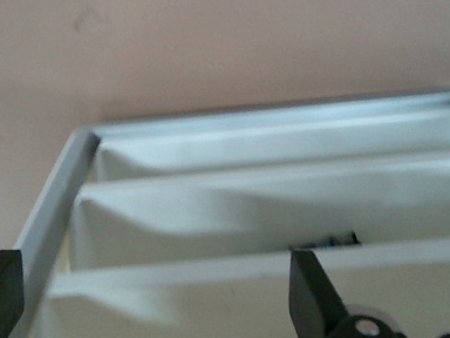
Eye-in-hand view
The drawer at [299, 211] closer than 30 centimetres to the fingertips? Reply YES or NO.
YES
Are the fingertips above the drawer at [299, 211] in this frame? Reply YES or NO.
NO
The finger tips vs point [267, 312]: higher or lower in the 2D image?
higher
